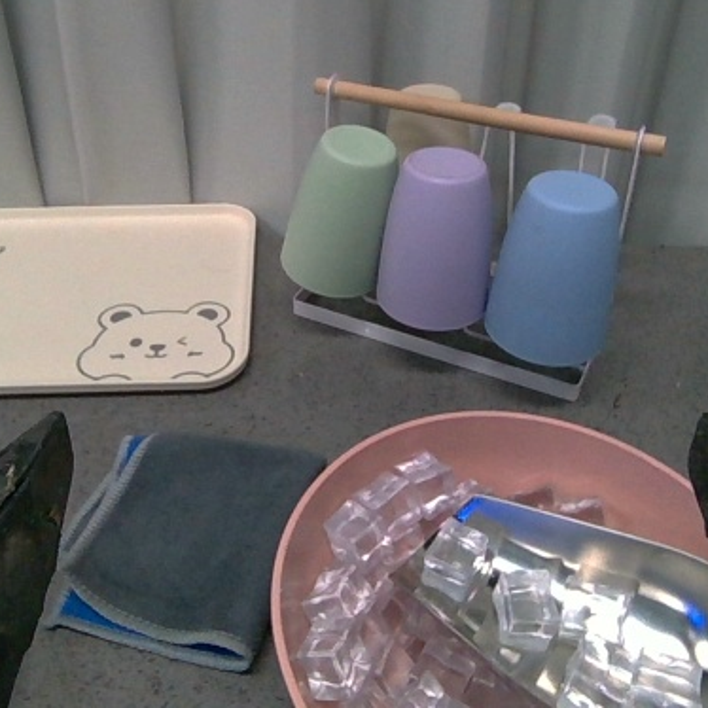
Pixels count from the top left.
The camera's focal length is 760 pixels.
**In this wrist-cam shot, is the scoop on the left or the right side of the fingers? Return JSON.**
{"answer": "right"}

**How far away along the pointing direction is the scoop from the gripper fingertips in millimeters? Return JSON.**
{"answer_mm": 121}

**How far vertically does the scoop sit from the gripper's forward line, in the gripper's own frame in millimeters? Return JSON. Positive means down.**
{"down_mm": 194}

